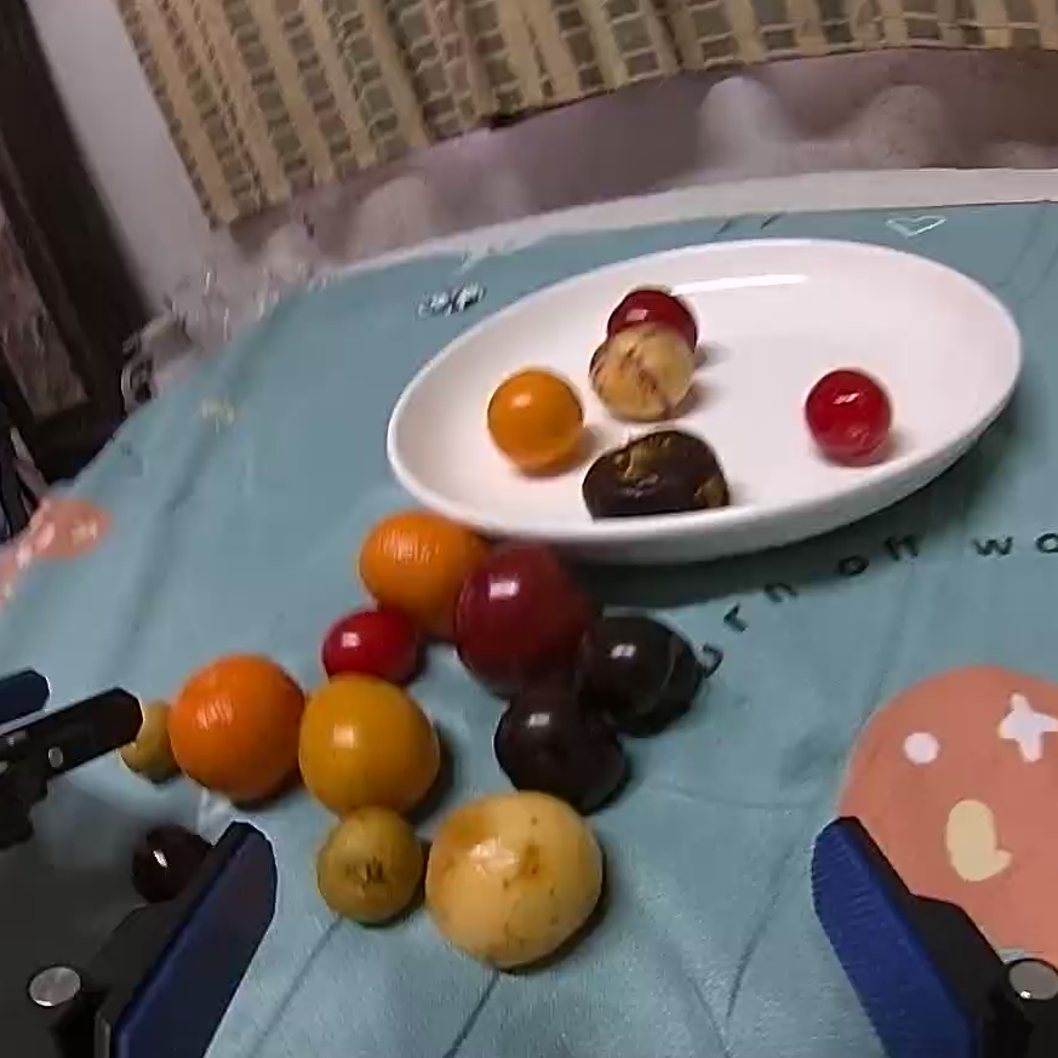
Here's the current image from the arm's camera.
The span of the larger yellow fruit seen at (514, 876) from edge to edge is 4 cm.
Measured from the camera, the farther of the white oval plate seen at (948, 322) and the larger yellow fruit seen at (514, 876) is the white oval plate.
